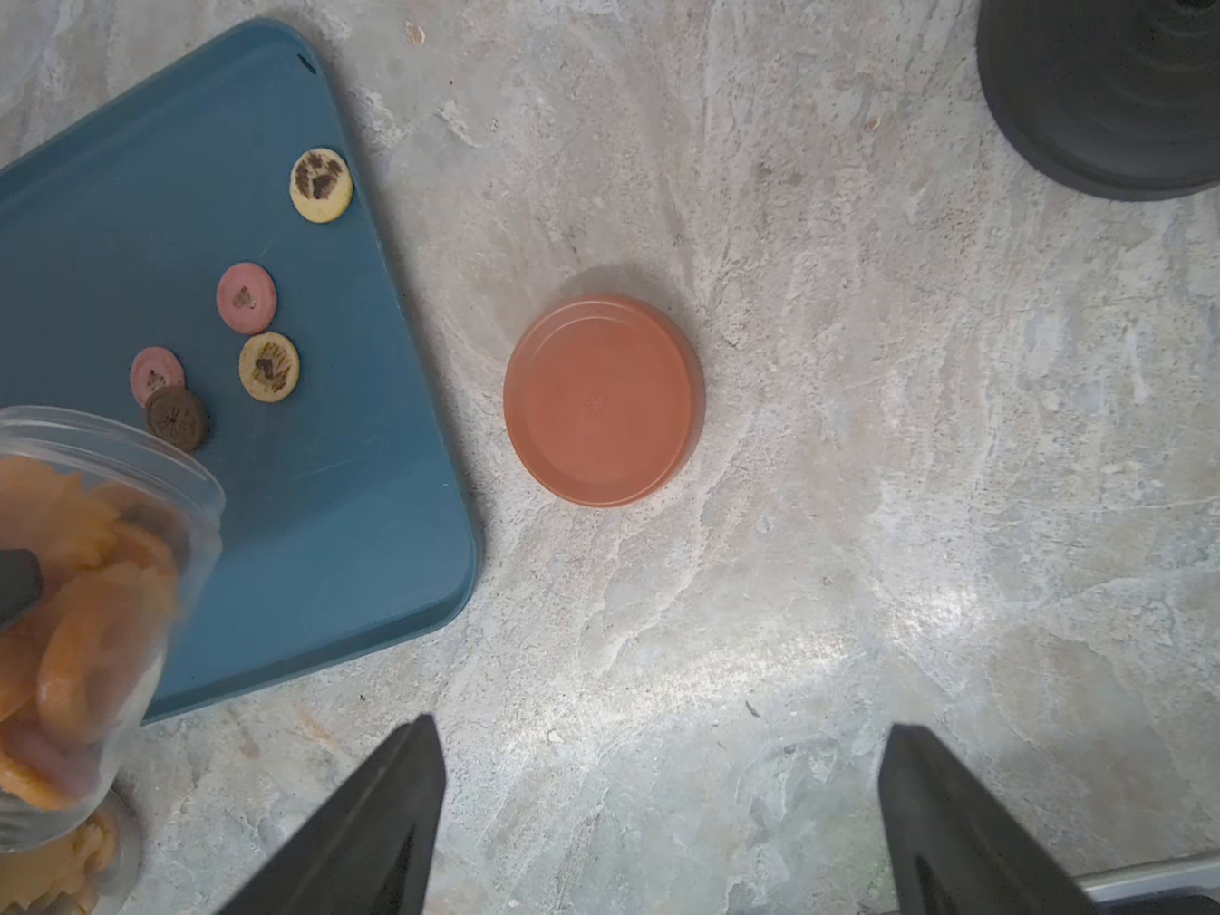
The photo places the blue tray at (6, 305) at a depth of 32.5 centimeters.
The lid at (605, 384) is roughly 8.4 centimeters across.
